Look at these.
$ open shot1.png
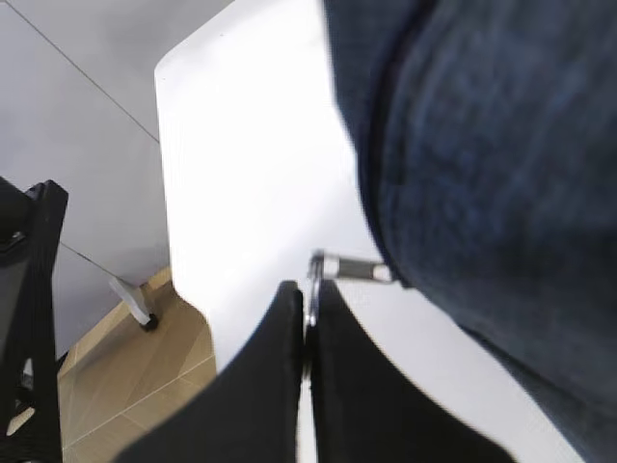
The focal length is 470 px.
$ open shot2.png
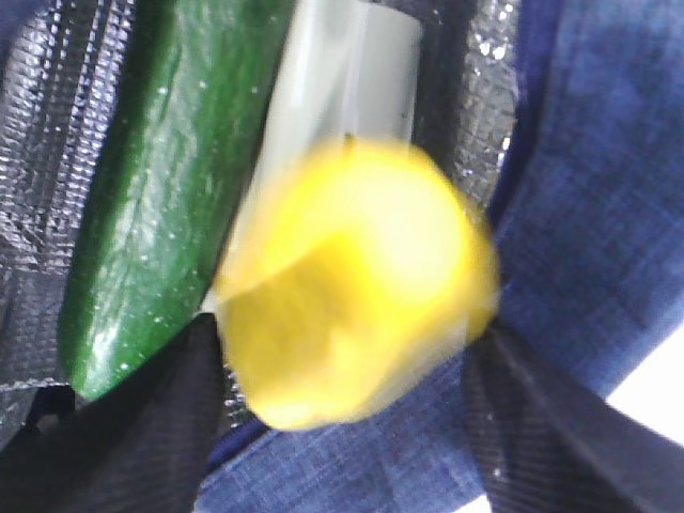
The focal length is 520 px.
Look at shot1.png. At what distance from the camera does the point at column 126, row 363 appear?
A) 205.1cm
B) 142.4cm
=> B
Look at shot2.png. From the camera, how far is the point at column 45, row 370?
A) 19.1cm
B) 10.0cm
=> A
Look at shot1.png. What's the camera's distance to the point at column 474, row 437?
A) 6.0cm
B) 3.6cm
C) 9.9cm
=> A
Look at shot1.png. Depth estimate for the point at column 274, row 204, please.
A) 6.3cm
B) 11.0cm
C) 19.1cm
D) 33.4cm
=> D
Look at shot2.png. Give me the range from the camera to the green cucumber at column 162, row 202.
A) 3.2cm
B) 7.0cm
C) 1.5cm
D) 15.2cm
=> D
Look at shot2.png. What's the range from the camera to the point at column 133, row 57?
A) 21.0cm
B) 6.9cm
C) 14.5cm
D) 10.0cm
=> C
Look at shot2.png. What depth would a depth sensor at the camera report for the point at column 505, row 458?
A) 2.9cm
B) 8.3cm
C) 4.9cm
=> B
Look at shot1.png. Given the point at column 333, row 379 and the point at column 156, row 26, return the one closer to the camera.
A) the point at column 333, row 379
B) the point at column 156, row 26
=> A
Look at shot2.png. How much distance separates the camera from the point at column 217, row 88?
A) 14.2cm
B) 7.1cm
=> A
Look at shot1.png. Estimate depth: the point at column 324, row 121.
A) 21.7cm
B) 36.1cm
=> B
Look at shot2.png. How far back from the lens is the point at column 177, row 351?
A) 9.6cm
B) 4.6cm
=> A
